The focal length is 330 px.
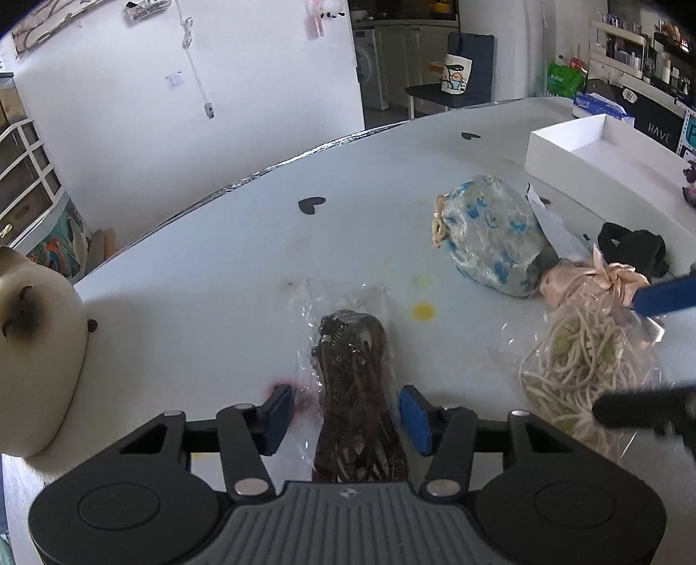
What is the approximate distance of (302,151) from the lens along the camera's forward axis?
117.5 cm

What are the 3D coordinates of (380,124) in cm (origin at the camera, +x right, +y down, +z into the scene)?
(27.5, -158.0, 230.8)

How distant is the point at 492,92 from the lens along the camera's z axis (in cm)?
151.8

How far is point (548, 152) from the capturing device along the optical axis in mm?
262

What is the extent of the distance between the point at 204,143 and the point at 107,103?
39.7 centimetres

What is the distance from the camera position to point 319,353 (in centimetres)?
17.0

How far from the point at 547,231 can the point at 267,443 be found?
0.20 metres

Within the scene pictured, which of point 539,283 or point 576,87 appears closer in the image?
point 539,283

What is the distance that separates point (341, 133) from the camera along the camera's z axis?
121.5 centimetres

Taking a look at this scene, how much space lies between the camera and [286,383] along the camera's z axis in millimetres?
187

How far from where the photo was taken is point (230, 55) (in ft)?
2.49

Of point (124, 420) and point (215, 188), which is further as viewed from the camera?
point (215, 188)

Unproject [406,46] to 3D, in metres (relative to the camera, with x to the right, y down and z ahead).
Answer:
(0.454, -2.074, 1.805)

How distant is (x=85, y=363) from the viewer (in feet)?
0.71

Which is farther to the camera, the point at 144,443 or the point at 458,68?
the point at 458,68

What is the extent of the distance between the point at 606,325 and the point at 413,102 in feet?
7.01

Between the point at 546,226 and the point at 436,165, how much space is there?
18.6 cm

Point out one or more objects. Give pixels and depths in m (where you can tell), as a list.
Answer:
- cream cat figurine [38,361]
- blue-flowered pouch [492,235]: 0.185 m
- open white box [578,142]: 0.336 m
- white table [196,270]: 0.265 m
- peach satin bow [599,279]: 0.163 m
